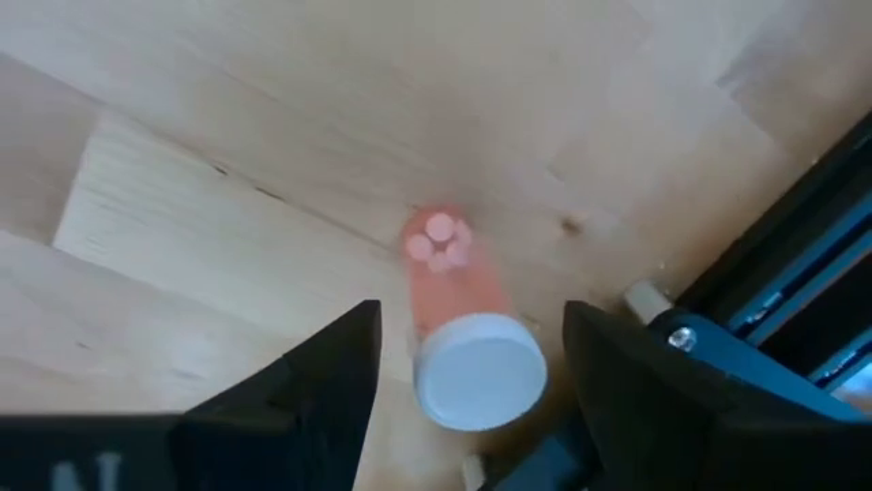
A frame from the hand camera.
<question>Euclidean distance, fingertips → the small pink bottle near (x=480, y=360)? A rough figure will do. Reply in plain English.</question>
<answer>About 0.02 m from the small pink bottle.</answer>
